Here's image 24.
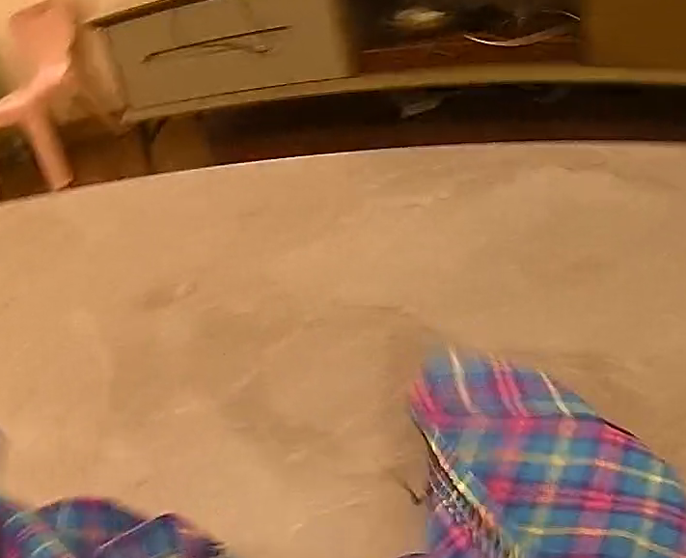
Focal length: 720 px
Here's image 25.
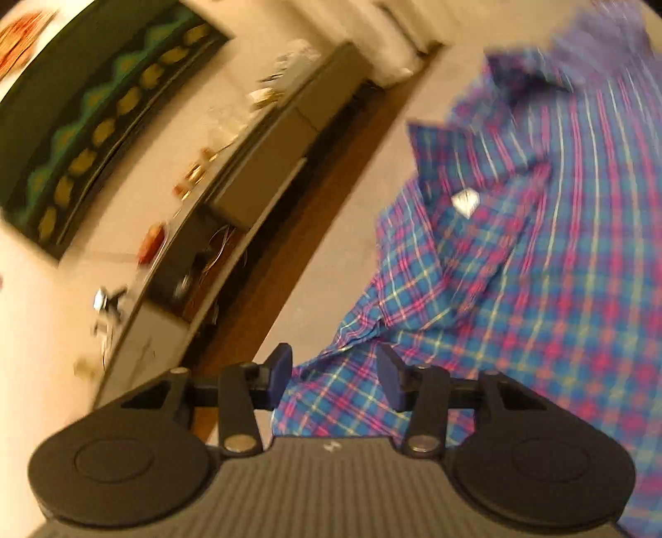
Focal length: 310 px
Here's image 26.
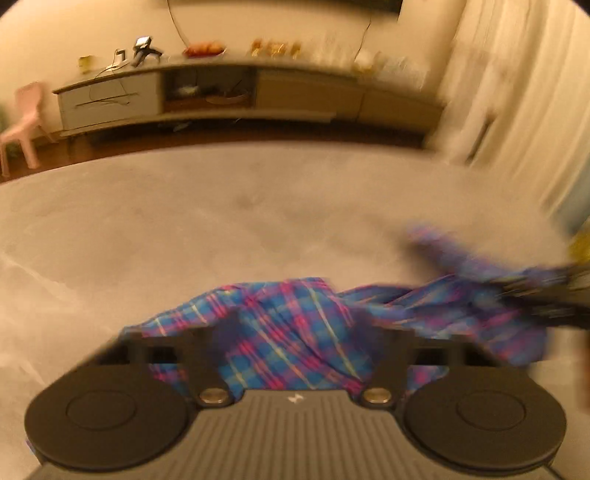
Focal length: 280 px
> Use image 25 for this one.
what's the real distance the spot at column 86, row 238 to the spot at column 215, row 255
The straight-line distance between the spot at column 86, row 238 and the spot at column 215, row 255 is 62cm.
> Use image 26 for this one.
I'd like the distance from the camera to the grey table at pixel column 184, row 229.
The grey table at pixel column 184, row 229 is at a depth of 26cm.
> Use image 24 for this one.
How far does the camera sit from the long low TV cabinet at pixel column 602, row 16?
The estimated depth of the long low TV cabinet at pixel column 602, row 16 from the camera is 116cm.
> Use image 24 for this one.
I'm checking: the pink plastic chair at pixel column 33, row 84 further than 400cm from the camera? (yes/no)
no
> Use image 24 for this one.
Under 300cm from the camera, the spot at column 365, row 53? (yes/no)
yes
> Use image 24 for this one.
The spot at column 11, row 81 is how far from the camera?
Seen from the camera, the spot at column 11, row 81 lies at a depth of 194cm.
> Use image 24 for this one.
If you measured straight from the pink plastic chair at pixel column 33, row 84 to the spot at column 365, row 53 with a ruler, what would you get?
distance from the pink plastic chair at pixel column 33, row 84 to the spot at column 365, row 53 is roughly 102cm
